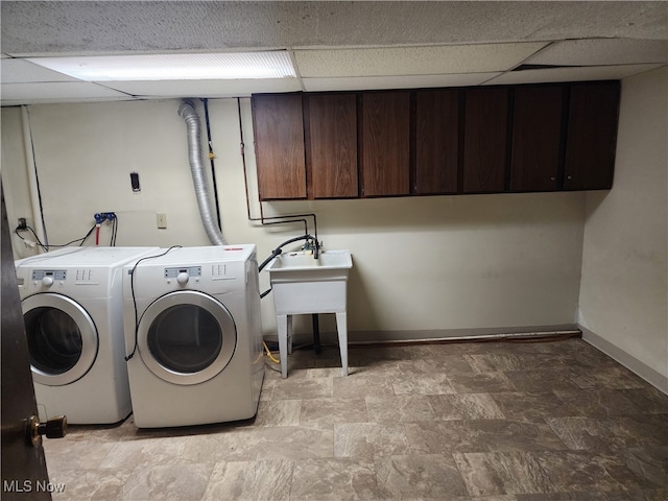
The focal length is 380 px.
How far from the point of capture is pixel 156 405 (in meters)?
2.17

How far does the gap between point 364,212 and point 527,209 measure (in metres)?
1.32

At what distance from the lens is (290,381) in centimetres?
269

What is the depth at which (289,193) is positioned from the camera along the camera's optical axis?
2.78 metres

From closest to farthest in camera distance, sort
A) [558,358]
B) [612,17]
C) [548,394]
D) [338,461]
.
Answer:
[612,17] → [338,461] → [548,394] → [558,358]

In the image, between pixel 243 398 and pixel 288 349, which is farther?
pixel 288 349

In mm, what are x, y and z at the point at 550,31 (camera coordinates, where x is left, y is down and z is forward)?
(-893, -901, 1558)

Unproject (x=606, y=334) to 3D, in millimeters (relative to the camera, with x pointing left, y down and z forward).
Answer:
(-2111, 650, 2922)

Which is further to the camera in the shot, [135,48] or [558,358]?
[558,358]

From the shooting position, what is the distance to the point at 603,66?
226cm

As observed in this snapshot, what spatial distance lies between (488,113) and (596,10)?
4.41 feet

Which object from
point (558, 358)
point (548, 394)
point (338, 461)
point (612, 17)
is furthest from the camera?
point (558, 358)

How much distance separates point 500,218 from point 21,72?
326 centimetres

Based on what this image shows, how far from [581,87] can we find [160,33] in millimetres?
2704

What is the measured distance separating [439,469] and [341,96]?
7.66ft

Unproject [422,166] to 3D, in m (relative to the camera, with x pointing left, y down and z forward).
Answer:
(-0.64, -0.61, 2.76)

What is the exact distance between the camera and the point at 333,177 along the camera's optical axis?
277 cm

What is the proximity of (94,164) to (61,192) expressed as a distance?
0.35 meters

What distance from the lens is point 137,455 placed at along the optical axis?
202 cm

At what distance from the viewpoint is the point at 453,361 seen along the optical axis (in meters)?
2.90

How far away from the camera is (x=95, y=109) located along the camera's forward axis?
2848mm

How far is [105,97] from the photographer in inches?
106

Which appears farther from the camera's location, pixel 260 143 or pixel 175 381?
pixel 260 143
